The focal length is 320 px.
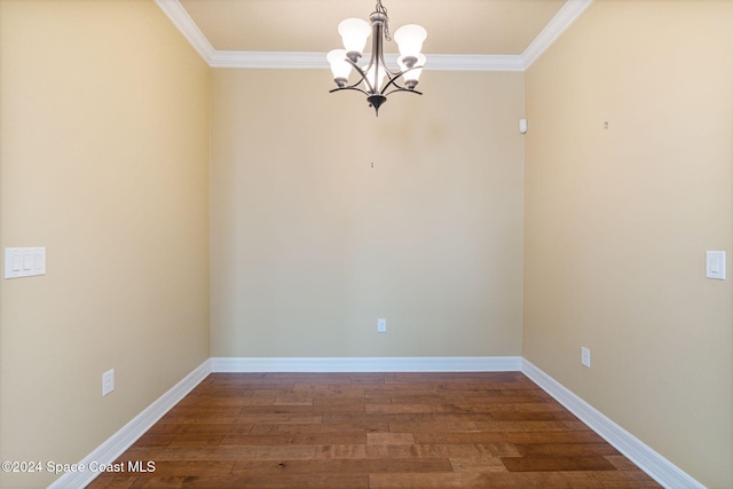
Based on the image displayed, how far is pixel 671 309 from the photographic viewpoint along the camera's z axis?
162cm

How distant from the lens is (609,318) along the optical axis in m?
2.00

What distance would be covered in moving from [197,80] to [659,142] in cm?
326

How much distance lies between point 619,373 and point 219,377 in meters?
3.03

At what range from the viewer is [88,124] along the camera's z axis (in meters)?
1.64

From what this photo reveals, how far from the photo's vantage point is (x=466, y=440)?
2010 mm

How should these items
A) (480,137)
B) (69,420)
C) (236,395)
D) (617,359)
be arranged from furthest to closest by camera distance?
1. (480,137)
2. (236,395)
3. (617,359)
4. (69,420)

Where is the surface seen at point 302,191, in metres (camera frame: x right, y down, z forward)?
(-0.59, -0.49, 3.00)

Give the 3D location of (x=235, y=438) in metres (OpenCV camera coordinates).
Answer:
(-0.82, 1.21, 2.03)

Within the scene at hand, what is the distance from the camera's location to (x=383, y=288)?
3.04 metres

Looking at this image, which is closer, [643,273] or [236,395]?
[643,273]

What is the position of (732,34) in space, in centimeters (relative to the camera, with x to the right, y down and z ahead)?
(154, -88, 136)

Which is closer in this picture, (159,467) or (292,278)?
(159,467)

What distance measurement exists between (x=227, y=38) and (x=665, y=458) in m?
4.04

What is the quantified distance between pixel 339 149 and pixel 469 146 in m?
1.22

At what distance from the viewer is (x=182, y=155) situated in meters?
2.54

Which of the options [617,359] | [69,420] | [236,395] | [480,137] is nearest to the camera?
[69,420]

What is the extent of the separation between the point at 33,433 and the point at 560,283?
125 inches

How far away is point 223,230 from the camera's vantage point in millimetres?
3000

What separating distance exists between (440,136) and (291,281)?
6.38 feet

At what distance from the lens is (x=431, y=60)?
2.96 m

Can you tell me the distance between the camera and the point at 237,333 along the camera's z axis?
3.01 m

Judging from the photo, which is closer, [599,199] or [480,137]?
[599,199]
